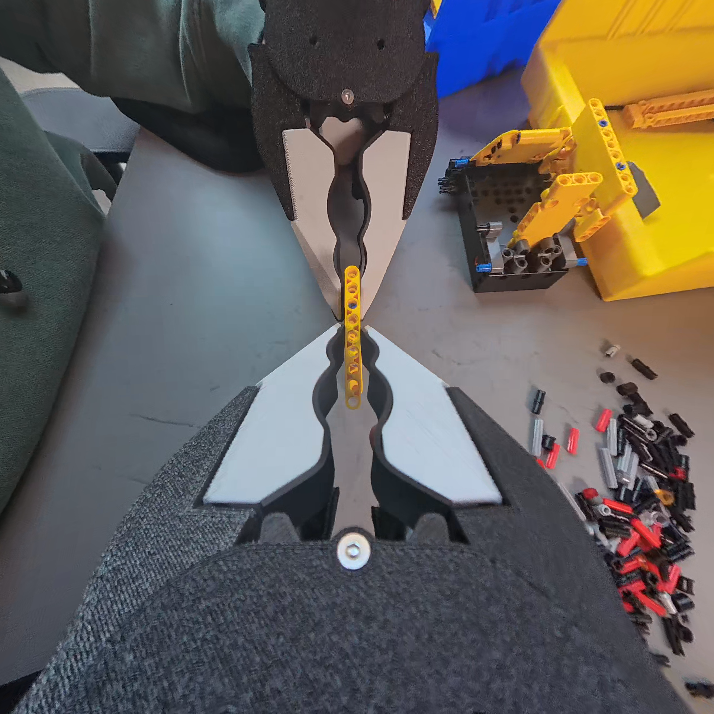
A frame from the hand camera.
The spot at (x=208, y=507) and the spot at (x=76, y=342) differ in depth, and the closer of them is the spot at (x=208, y=507).
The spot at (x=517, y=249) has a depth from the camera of 193mm.
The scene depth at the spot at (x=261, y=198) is 245mm.
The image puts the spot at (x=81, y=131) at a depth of 336mm.
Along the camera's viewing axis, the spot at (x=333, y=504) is 183mm out.
